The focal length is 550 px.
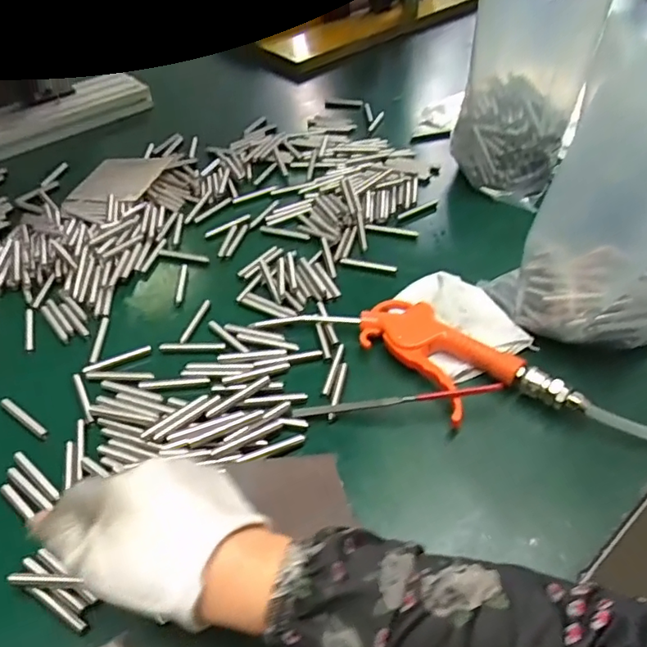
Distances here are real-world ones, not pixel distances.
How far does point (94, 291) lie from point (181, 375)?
16.2 centimetres

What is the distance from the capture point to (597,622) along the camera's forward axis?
0.213 metres

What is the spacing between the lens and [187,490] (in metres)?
0.268

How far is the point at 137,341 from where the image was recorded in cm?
50.7

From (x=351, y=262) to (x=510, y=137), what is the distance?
0.228 m

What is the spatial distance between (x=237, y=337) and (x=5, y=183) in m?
0.461

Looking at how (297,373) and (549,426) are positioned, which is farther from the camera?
(297,373)

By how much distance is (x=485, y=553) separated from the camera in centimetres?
34.9

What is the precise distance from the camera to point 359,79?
1158 mm

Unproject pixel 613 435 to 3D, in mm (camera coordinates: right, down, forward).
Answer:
(215, 83, 404)

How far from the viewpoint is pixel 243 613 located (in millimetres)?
233

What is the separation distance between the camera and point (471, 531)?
0.364m

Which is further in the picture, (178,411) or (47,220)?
(47,220)

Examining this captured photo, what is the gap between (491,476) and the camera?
0.398m

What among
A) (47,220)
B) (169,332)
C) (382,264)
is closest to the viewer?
(169,332)

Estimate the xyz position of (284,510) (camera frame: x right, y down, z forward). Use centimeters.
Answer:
(-2.5, 12.1, 34.9)

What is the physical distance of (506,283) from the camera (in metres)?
0.513

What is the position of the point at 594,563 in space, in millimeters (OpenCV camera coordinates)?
(171, 152, 338)

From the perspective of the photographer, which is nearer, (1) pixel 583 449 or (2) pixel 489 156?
(1) pixel 583 449

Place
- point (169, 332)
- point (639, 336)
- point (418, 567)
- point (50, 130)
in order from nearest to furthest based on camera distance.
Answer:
1. point (418, 567)
2. point (639, 336)
3. point (169, 332)
4. point (50, 130)

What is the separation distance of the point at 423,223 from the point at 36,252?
1.379 ft

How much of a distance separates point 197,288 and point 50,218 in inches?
8.89

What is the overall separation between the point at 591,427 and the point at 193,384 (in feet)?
1.033
